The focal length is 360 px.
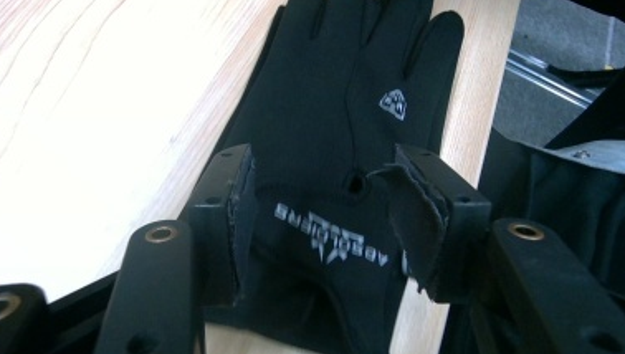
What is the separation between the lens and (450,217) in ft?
0.26

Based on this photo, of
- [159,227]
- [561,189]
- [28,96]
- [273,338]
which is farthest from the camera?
[561,189]

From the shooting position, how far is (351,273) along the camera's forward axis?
0.15 metres

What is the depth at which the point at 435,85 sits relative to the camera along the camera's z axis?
0.20 meters

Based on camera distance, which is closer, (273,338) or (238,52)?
(273,338)

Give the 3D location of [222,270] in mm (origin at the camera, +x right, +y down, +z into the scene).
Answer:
(-20, 21, 80)

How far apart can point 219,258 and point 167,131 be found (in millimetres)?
122

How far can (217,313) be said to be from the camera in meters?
0.14

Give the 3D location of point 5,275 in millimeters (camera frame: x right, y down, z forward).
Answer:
(-128, 41, 143)

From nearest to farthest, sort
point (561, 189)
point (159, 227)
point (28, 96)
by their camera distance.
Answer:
1. point (159, 227)
2. point (28, 96)
3. point (561, 189)

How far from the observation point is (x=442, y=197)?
82 mm

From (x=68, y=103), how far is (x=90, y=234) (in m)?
0.07

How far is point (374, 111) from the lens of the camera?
182 mm

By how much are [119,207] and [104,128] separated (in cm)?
4.3

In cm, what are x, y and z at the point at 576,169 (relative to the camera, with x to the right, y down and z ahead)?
(19.1, -0.5, 26.5)

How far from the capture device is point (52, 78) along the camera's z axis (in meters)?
0.18

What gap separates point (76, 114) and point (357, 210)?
14.7 centimetres

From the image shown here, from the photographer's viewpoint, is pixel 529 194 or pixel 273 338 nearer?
pixel 273 338

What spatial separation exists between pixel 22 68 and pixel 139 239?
0.17 metres

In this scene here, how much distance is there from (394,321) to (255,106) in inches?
4.83

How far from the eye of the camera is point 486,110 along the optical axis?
227 mm

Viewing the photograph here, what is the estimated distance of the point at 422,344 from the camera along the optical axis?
0.552ft

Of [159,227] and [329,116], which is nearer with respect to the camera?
[159,227]
